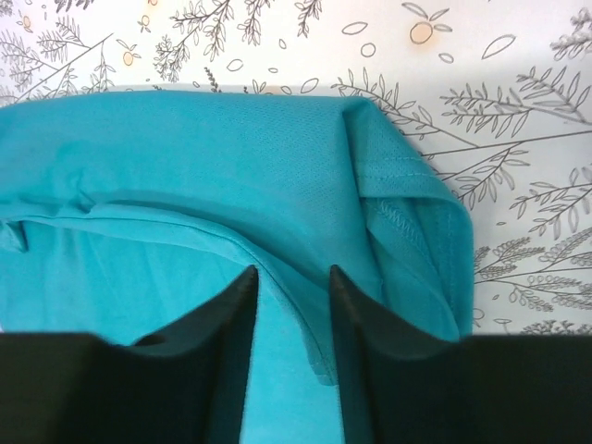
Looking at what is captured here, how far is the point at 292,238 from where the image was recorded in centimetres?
18.7

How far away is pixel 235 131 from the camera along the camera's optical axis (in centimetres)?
18.1

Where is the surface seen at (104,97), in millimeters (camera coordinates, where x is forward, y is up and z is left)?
(230, 82, 122)

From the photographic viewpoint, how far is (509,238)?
0.15m

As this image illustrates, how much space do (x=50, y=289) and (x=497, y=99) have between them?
0.40 metres

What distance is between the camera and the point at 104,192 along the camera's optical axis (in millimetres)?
259

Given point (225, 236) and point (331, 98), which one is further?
point (225, 236)

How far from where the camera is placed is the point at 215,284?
0.803ft

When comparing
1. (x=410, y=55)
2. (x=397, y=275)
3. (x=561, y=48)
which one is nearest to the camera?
(x=561, y=48)

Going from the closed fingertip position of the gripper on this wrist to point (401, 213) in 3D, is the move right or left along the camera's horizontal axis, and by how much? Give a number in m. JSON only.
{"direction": "right", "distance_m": 0.048}

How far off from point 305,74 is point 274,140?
0.119ft

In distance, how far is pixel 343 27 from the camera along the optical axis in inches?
6.27

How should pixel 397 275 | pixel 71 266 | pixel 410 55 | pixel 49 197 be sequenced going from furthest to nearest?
pixel 71 266 → pixel 49 197 → pixel 397 275 → pixel 410 55

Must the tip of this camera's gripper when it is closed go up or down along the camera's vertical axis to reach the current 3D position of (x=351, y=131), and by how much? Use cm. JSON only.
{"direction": "up", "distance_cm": 6.0}

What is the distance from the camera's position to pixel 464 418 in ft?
0.12

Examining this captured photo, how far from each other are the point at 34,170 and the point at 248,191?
206 mm

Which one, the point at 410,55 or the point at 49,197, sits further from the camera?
the point at 49,197

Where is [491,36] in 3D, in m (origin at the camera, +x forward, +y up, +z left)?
(0.135, 0.071, -0.073)

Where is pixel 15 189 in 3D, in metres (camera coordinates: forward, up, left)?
(0.300, 0.031, 0.235)

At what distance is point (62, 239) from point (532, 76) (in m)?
0.35

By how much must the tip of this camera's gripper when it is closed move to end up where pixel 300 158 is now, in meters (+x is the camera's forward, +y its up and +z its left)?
(0.016, 0.050, -0.003)

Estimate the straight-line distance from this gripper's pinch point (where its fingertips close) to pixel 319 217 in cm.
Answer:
3.4

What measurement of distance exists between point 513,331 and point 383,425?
12.8 centimetres

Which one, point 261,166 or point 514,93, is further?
point 261,166

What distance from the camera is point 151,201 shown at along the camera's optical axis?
0.782 feet

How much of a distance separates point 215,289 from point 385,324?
178 millimetres

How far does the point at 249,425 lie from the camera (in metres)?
0.28
